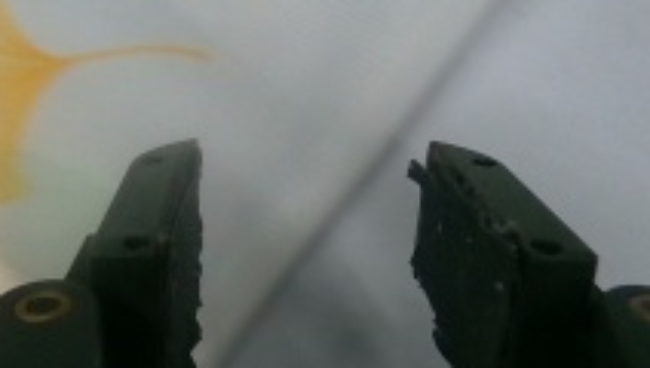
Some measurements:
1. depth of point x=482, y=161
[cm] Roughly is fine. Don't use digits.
Ten centimetres
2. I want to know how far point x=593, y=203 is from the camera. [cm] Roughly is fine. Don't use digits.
Fourteen centimetres
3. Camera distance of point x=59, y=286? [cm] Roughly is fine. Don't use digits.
Seven centimetres
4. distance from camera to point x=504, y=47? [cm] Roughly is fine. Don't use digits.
Fifteen centimetres
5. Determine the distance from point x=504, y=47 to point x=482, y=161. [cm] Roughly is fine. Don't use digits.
Six centimetres
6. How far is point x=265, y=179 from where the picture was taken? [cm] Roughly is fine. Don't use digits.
Thirteen centimetres
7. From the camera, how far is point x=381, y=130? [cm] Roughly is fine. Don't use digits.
Fourteen centimetres
